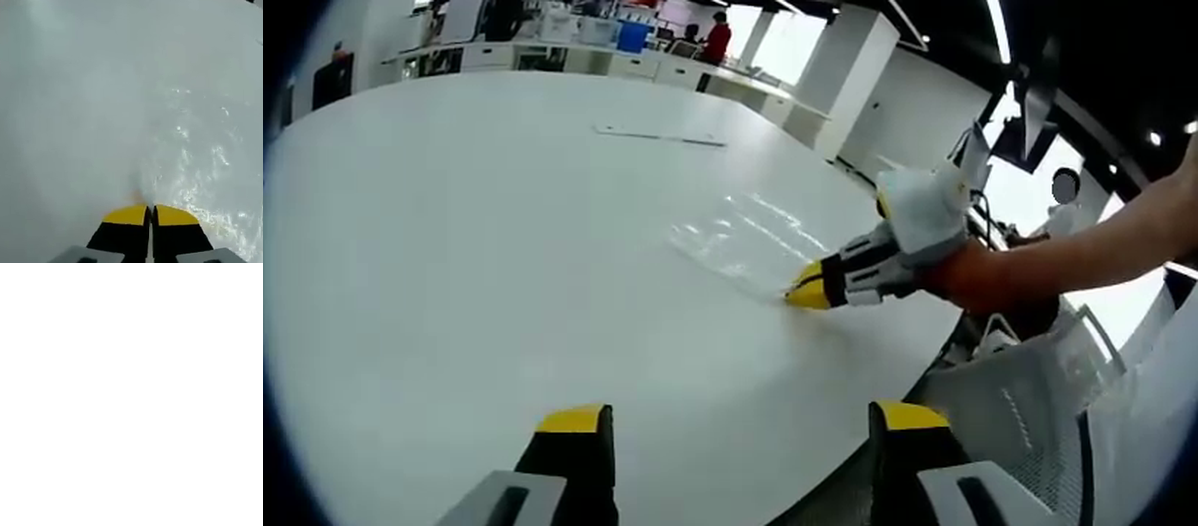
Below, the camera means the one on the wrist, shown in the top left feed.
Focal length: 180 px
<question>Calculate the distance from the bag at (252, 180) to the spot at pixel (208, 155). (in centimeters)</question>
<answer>5.0 centimeters</answer>
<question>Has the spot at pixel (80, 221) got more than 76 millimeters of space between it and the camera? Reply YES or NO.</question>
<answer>YES</answer>
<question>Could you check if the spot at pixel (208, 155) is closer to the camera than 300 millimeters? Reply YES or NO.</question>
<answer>YES</answer>
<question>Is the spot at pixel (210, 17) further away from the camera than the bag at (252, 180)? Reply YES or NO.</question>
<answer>YES</answer>
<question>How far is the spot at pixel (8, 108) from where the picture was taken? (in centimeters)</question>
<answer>17.7 centimeters, roughly.</answer>
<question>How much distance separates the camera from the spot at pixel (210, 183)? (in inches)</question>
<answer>The spot at pixel (210, 183) sits about 5.4 inches away.</answer>
